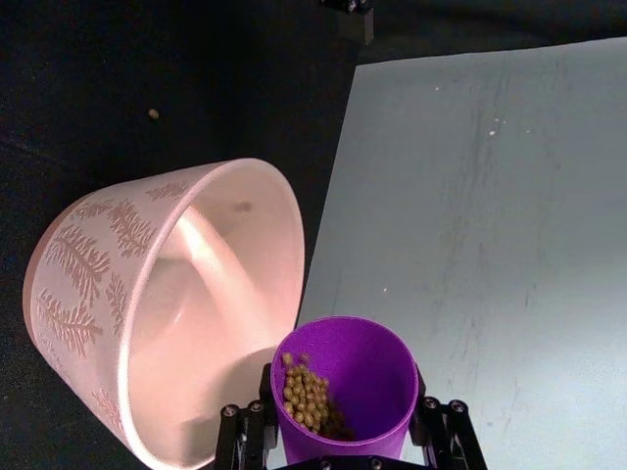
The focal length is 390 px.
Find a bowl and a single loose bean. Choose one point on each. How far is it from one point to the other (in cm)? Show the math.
Bowl: at (97, 263), depth ≈ 12.8 cm
Single loose bean: at (152, 114), depth ≈ 20.5 cm
Difference across the image ≈ 7.6 cm
Depth difference = 20.5 - 12.8 = 7.7 cm
Total distance = √(difference across the image² + depth difference²) = √(7.6² + 7.7²) = 10.8 cm
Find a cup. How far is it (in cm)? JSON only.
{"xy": [367, 377], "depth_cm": 15.9}
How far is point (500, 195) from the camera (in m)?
0.691
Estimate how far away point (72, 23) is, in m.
0.161
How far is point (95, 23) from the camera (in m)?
0.170
